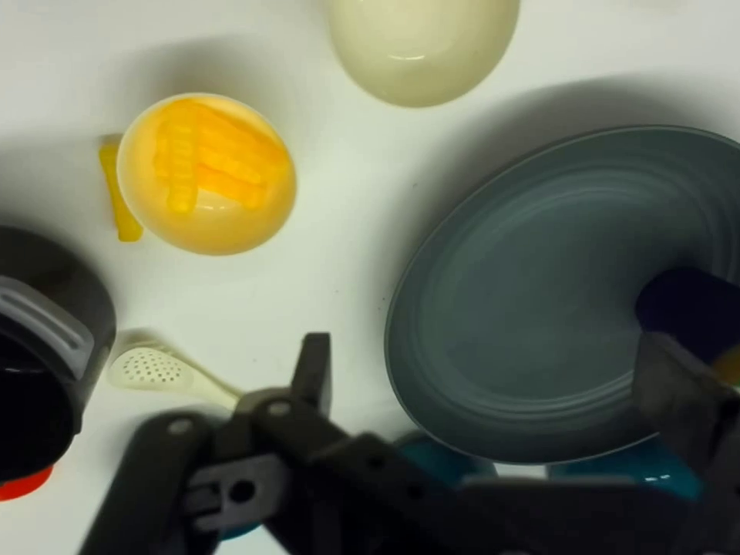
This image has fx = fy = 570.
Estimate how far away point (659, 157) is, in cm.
30.2
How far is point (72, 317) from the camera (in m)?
0.26
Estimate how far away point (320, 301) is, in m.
0.35
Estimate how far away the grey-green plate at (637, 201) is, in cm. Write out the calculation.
True size ≈ 24.5 cm
Endpoints: (433, 436), (738, 144)
Apparent size = √((738 - 433)² + (436 - 144)²) = 422 px
Distance = focal length · true size / apparent size = 570 · 24.5 / 422 = 33.1 cm
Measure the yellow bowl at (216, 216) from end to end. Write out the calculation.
True size ≈ 8.1 cm
Endpoints: (131, 123), (282, 224)
Apparent size = √((282 - 131)² + (224 - 123)²) = 182 px
